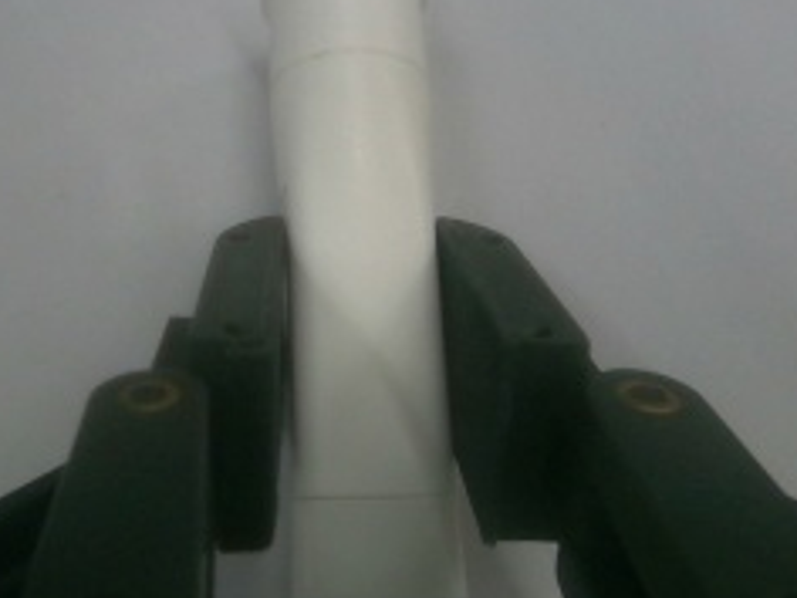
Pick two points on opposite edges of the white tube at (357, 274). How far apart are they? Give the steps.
Physical span ≈ 1.6 cm
Opposite edges: (293, 279), (435, 269)
Span in the image = √((435 - 293)² + (279 - 269)²) = 142 px
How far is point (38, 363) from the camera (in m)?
0.111
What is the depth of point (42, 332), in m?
0.112
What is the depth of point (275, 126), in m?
0.092
